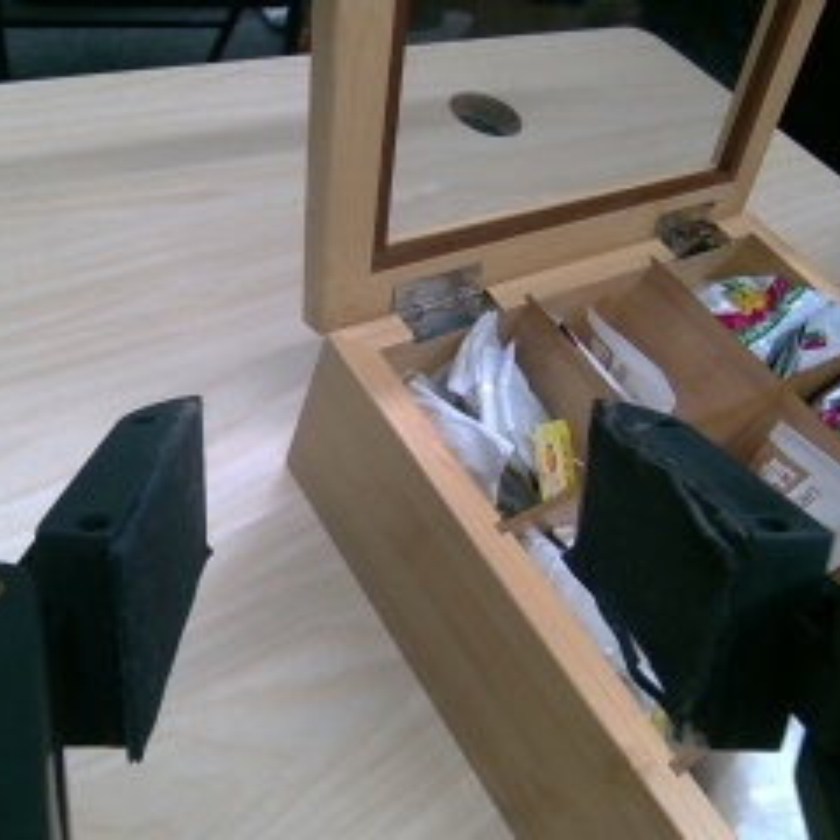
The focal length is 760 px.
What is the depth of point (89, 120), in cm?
39.8
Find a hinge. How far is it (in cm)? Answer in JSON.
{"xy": [442, 302], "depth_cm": 25.9}
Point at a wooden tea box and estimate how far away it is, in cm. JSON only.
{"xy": [537, 162], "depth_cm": 26.8}
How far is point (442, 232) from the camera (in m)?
0.255
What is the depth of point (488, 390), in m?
0.238
